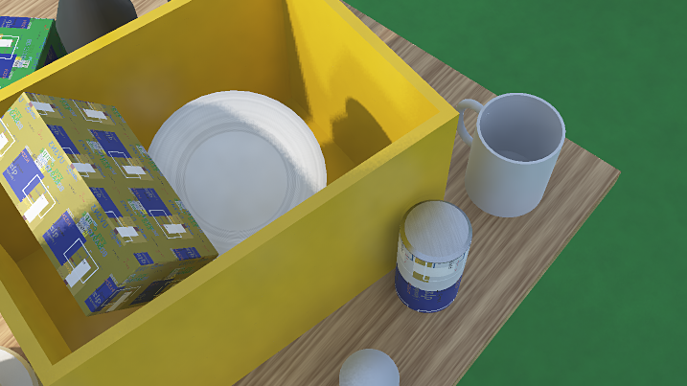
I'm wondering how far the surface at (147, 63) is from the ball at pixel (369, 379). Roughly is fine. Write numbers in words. thirty-six centimetres
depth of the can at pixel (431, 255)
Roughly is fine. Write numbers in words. seventy centimetres
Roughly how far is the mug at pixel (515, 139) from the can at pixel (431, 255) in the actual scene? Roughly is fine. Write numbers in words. twenty-four centimetres
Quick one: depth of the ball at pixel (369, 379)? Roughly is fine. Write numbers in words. seventy-one centimetres
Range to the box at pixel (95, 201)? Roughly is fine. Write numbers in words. fifty-eight centimetres
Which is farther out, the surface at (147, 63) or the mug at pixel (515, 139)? the mug at pixel (515, 139)
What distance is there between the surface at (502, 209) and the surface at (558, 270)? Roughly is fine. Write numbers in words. seventy-two centimetres
